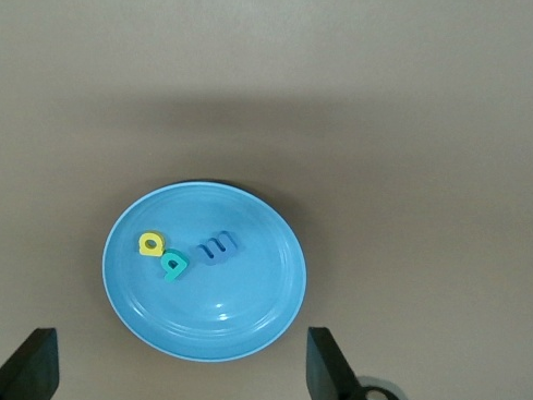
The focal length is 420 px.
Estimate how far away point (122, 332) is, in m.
0.47
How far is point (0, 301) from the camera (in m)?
0.47
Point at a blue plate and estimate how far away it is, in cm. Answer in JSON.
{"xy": [220, 307], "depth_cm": 43.5}
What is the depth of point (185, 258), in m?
0.42
